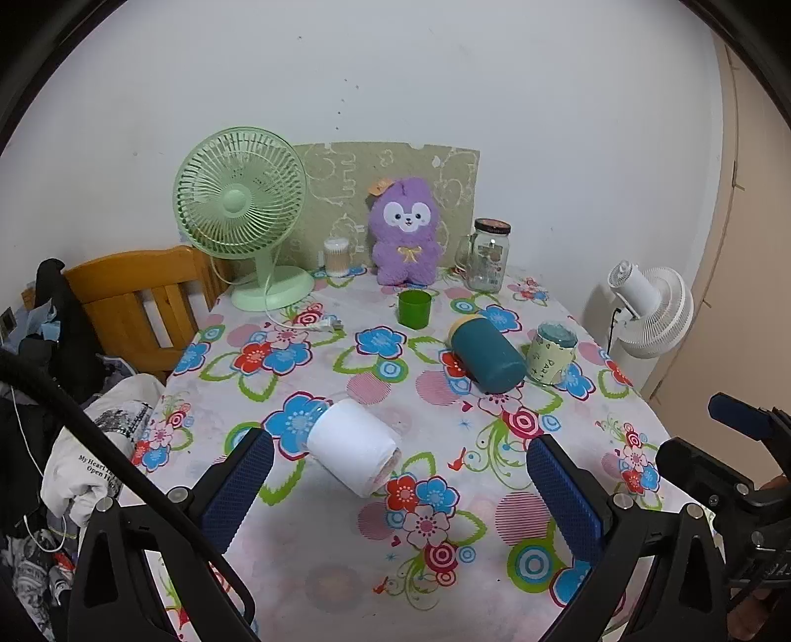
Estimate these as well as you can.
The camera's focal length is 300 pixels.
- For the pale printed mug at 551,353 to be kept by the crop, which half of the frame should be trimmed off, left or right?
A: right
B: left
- B
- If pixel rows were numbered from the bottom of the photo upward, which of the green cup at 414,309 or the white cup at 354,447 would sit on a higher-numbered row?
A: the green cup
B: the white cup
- A
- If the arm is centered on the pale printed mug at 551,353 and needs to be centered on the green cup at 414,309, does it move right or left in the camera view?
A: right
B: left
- B
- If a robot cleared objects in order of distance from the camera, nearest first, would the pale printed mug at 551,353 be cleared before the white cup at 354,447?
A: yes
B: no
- B
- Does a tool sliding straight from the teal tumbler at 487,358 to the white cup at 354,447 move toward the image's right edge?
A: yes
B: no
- B
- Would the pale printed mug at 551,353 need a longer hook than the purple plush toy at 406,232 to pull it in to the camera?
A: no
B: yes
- A
